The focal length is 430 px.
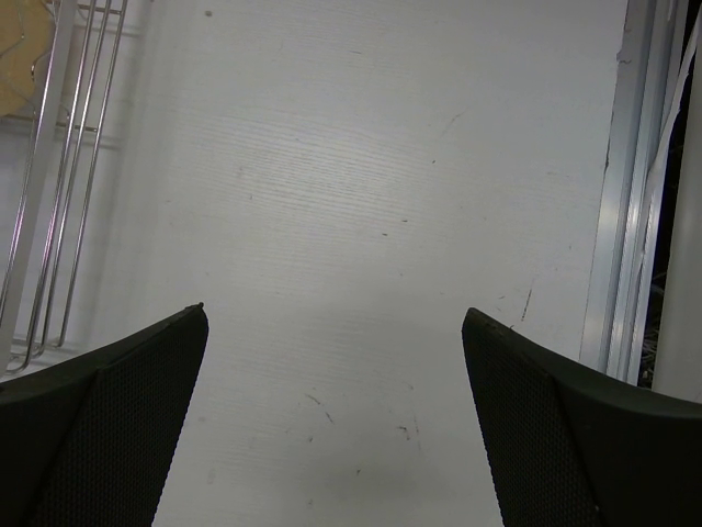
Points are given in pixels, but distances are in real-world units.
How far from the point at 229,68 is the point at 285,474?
37.6 cm

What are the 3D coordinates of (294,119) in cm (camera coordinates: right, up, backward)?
(-5.2, 13.9, -39.5)

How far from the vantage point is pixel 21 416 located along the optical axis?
0.066m

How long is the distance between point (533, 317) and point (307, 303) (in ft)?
0.670

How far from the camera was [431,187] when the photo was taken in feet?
1.284

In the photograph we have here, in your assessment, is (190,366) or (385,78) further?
(385,78)

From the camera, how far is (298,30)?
0.399 meters

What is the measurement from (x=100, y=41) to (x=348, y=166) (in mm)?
263

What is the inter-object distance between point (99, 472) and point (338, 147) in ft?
1.134

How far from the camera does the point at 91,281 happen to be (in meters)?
0.393

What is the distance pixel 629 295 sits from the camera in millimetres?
399

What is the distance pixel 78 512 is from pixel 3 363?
1.330 feet

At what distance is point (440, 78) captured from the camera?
39.5cm

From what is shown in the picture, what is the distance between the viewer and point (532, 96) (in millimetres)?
394

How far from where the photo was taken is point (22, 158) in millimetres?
398

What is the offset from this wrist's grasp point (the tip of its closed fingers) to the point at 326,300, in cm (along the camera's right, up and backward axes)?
(-1.6, -1.1, -23.9)

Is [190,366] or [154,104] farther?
[154,104]

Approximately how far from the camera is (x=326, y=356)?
1.269ft

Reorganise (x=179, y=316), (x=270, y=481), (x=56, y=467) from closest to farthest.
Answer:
(x=56, y=467), (x=179, y=316), (x=270, y=481)

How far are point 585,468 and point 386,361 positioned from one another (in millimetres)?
318

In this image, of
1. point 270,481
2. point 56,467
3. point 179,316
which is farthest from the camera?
point 270,481

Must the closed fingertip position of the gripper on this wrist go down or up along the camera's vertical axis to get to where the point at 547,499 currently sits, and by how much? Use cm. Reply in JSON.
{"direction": "down", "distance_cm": 2.9}

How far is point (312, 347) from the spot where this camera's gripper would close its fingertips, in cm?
24.5

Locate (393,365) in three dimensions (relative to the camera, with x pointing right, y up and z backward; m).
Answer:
(0.038, -0.085, -0.386)

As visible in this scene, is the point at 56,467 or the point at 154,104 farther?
the point at 154,104

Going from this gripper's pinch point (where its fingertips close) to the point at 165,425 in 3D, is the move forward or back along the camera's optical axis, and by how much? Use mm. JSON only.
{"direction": "back", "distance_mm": 32}

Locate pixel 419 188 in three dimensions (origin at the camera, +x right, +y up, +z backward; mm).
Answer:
(62, 74, -391)
